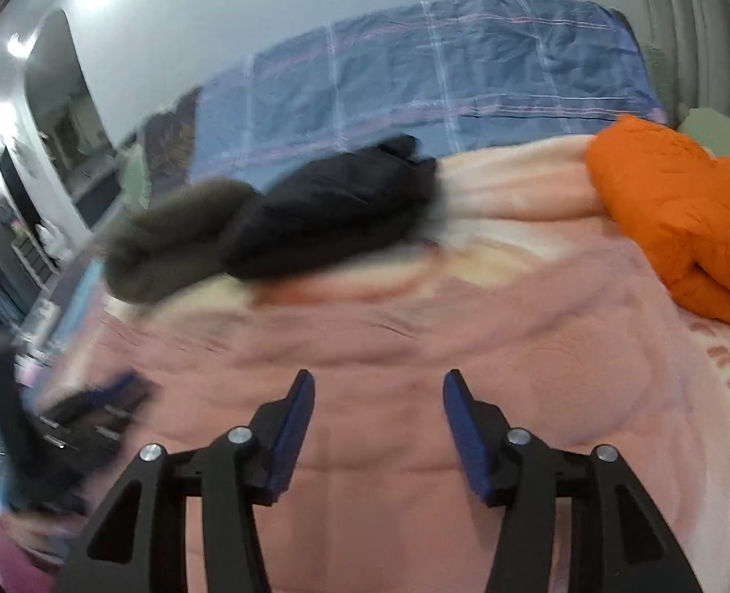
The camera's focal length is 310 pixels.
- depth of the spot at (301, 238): 11.8 in.
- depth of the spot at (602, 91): 20.4 in.
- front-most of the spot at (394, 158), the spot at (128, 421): The spot at (128, 421).
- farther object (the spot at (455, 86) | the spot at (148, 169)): The spot at (148, 169).
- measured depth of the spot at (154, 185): 41.5 in.
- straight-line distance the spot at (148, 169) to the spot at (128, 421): 53.0 in.
